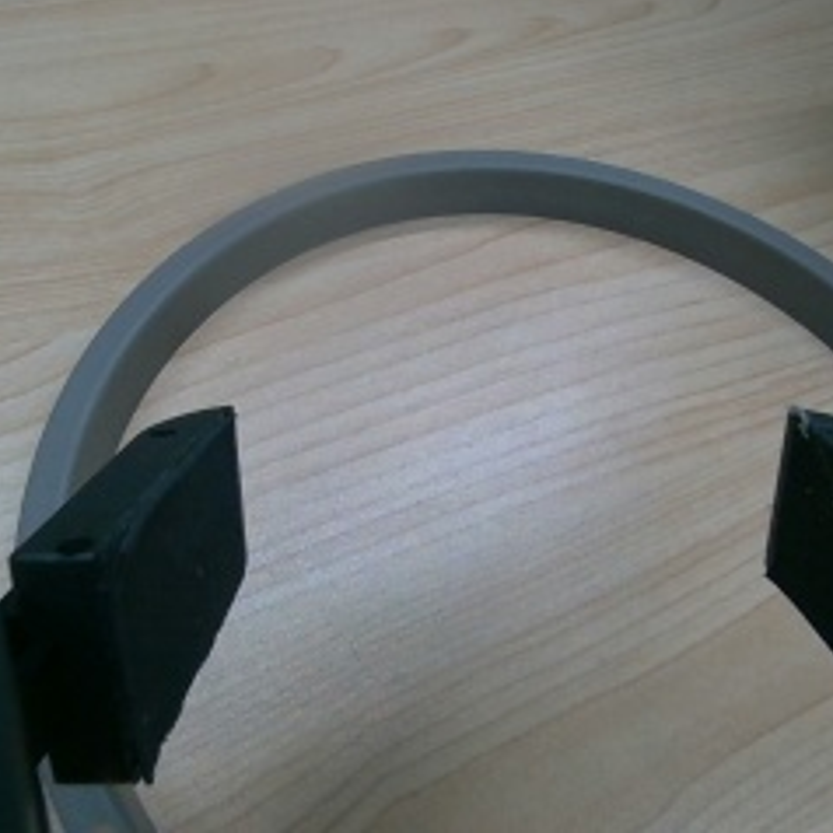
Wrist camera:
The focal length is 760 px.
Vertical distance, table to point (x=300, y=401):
0 centimeters
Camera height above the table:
14 centimeters
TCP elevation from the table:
5 centimeters
